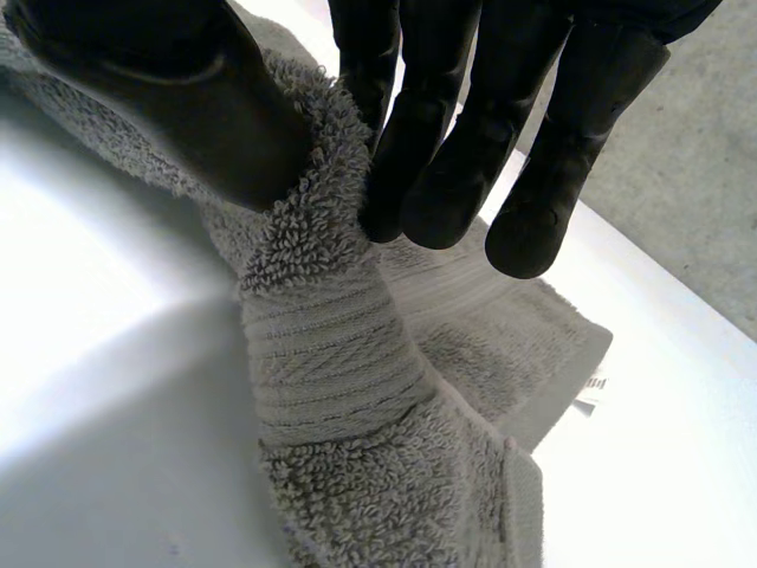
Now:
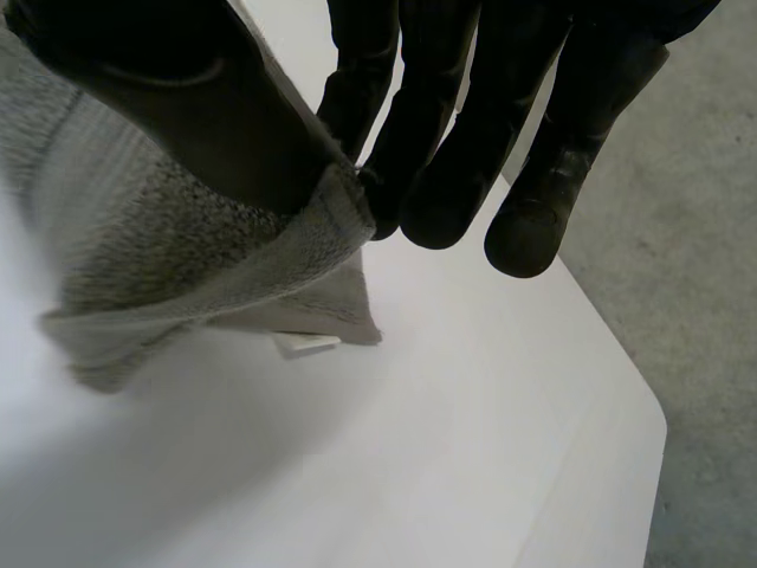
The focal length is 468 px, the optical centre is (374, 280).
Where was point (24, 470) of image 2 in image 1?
out of view
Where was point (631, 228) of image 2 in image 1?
[738, 208]
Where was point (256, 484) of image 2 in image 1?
out of view
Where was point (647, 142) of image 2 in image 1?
[736, 105]
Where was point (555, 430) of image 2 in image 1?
out of view
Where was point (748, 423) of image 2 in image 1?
out of view
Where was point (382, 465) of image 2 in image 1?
out of view
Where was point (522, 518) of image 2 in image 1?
out of view
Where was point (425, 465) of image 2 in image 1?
out of view
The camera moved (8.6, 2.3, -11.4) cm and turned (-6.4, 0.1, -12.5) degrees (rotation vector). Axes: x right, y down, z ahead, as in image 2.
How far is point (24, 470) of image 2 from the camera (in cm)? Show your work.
Match in image 1: out of view, so can't triangulate
Estimated depth ≈ 19.0 cm
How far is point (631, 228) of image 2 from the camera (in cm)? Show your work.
Match in image 1: (738, 208)
Lens distortion: small
With the camera's turn undone = (738, 208) rotated by (6.4, -0.1, 12.5) degrees = (755, 236)
Shift in x = 755 − 631 = 124 px
Pixels from centre = 755 − 374 = 381 px
Depth = (focal length × move right − pixels from centre × move ahead) ÷ shift = (468 × 8.6 − 381 × (-11.4)) ÷ 124 = (4024.8 − (-4343.4)) ÷ 124 = 8368.2 ÷ 124 = 67.5 cm
